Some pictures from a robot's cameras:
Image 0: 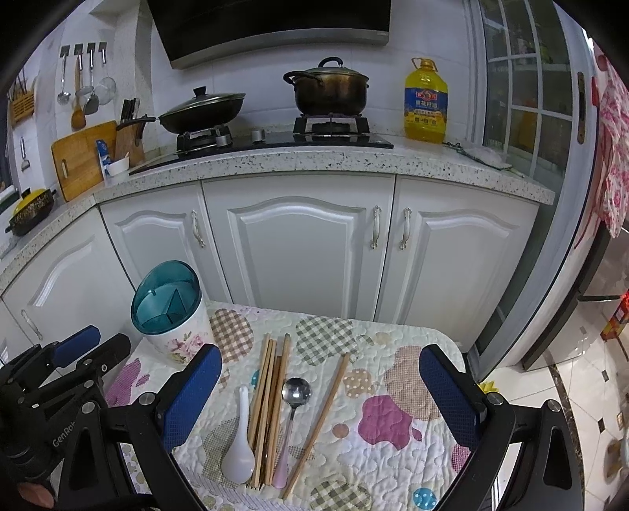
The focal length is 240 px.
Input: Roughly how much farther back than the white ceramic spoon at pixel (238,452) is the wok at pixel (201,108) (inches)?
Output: Around 12.4 inches deeper.
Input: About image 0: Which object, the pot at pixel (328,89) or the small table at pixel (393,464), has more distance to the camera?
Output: It's the pot.
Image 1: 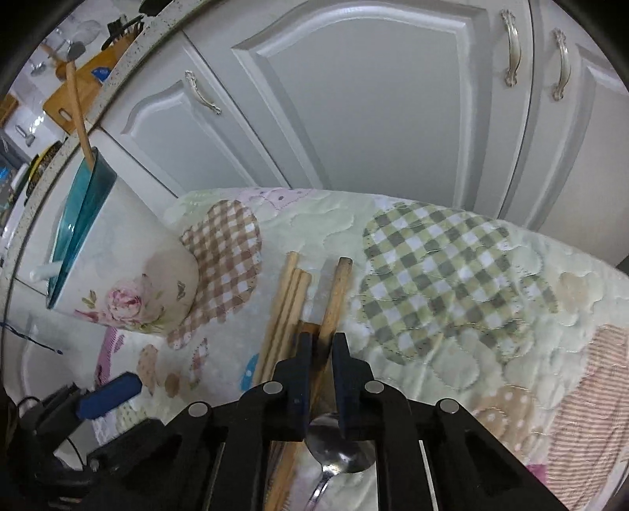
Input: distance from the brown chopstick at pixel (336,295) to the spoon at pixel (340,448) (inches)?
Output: Roughly 3.3 inches in a straight line.
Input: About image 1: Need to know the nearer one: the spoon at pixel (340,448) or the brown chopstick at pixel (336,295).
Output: Closer: the spoon
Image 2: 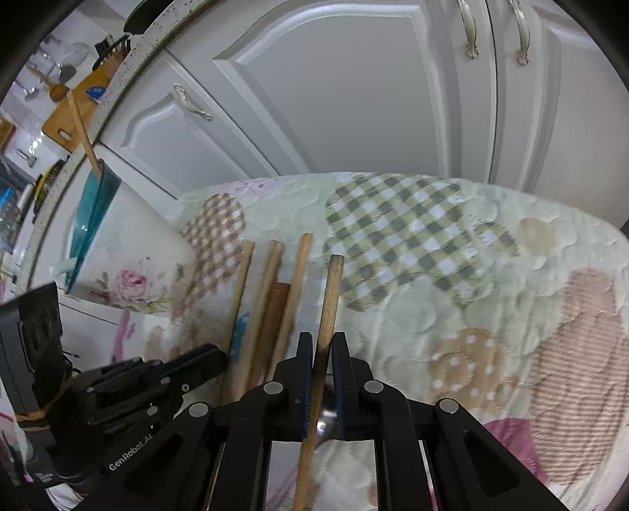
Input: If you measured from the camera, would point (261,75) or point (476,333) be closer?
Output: Point (476,333) is in front.
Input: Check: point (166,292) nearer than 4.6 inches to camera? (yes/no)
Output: no
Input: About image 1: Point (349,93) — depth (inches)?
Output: About 10.1 inches from the camera.
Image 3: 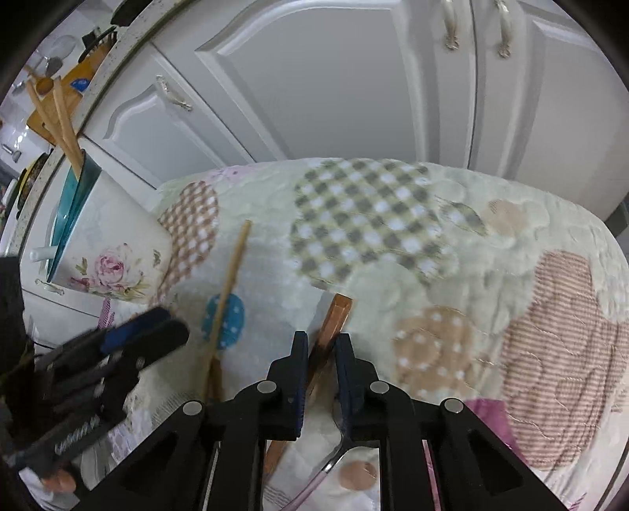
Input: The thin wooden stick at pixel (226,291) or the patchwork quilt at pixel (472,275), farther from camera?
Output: The thin wooden stick, I'd say.
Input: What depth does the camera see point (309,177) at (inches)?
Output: The camera is 6.8 inches from point (309,177).
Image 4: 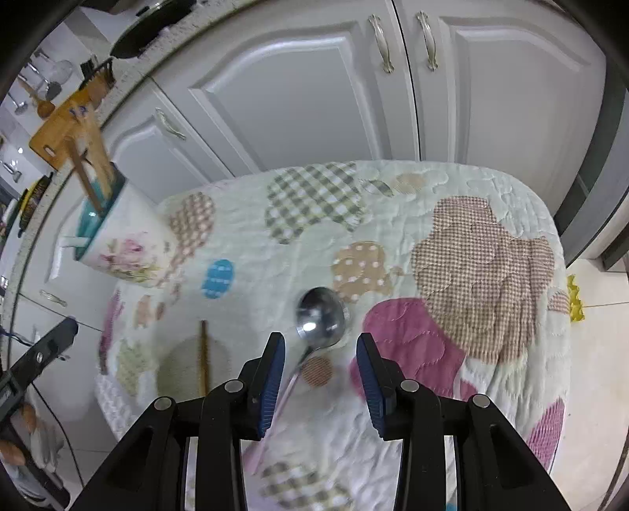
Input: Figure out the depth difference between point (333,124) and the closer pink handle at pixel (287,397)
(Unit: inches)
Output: That's about 9.1 inches.
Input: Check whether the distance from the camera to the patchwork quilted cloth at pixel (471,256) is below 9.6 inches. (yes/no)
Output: yes
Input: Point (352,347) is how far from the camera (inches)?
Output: Estimated at 6.2 inches.
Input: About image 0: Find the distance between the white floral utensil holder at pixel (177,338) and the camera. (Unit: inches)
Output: The depth is 11.0 inches.
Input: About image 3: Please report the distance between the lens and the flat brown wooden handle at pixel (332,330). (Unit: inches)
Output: Roughly 4.9 inches.
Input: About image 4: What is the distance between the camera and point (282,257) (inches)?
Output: Roughly 8.2 inches from the viewpoint.
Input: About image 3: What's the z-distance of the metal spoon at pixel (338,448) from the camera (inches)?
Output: Estimated at 4.3 inches.
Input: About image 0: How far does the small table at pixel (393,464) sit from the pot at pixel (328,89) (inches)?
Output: Just about 31.3 inches.
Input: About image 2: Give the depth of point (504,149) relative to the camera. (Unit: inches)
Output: Around 10.4 inches.
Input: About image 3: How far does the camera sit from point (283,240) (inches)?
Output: Approximately 6.4 inches.
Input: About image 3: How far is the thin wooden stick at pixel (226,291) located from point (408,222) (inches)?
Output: Just about 5.1 inches.
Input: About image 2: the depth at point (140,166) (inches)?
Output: The camera is 21.0 inches from point (140,166).
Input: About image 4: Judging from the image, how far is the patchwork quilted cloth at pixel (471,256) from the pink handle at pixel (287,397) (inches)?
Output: About 6.6 inches, straight-line.
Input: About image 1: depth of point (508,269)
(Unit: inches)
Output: Around 4.3 inches.
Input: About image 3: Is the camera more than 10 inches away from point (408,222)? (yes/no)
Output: no
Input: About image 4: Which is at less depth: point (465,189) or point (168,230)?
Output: Should be point (465,189).
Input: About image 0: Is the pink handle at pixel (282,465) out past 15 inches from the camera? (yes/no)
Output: no
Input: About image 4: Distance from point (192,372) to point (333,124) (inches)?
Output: About 17.7 inches apart.
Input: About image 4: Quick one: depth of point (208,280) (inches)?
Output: Maybe 9.1 inches.
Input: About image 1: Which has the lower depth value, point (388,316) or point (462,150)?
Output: The closer one is point (388,316).
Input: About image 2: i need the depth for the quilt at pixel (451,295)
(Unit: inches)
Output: 4.6 inches.
